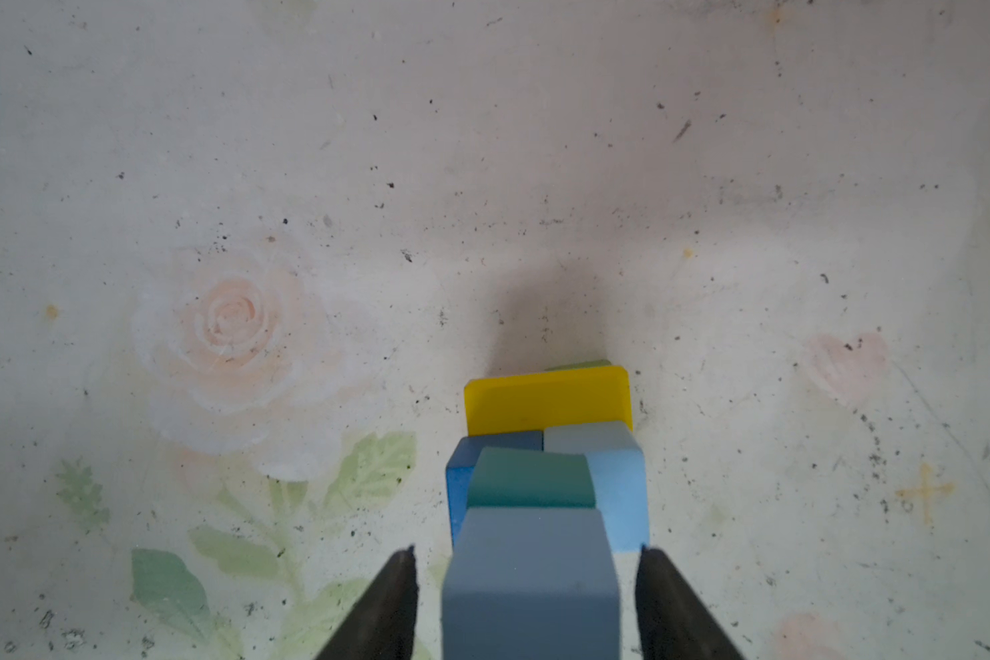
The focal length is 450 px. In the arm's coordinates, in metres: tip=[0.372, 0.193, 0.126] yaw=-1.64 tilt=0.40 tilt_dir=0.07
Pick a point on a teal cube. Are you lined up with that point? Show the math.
Teal cube: at (530, 481)
Spot straight below the gripper: (522, 576)
Offset right in the picture ~ 0.001 m
Offset up in the picture ~ 0.012 m
Picture right, in the arm's axes = (cos(yaw), sin(yaw)) = (cos(-1.64), sin(-1.64)) = (-0.069, -0.998)
Picture up, in the arm's axes = (-sin(yaw), cos(yaw)) = (0.998, -0.069)
Move = offset right * picture right + offset up * picture up = 0.001 * (-0.069, -0.998) + 0.012 * (0.998, -0.069) = (0.012, -0.002) m
New position = tip + move = (0.372, 0.193) + (0.012, -0.002) = (0.384, 0.191) m
Length of the move = sqrt(0.012**2 + (-0.002)**2) = 0.012 m
Lined up (within 0.02 m)? 0.012 < 0.02, so yes
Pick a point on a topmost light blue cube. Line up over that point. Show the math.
Topmost light blue cube: at (530, 604)
Spot straight below the gripper: (522, 576)
Offset right in the picture ~ 0.002 m
Offset up in the picture ~ 0.008 m (measured in the arm's xy plane; from this camera angle, the point appears below the landing spot)
Picture right, in the arm's axes = (cos(yaw), sin(yaw)) = (cos(-1.64), sin(-1.64)) = (-0.069, -0.998)
Picture up, in the arm's axes = (-sin(yaw), cos(yaw)) = (0.998, -0.069)
Move = offset right * picture right + offset up * picture up = 0.002 * (-0.069, -0.998) + 0.008 * (0.998, -0.069) = (0.008, -0.003) m
New position = tip + move = (0.372, 0.193) + (0.008, -0.003) = (0.380, 0.190) m
Length of the move = sqrt(0.008**2 + (-0.003)**2) = 0.009 m
Lined up before moving (within 0.02 m)? 0.009 < 0.02, so yes
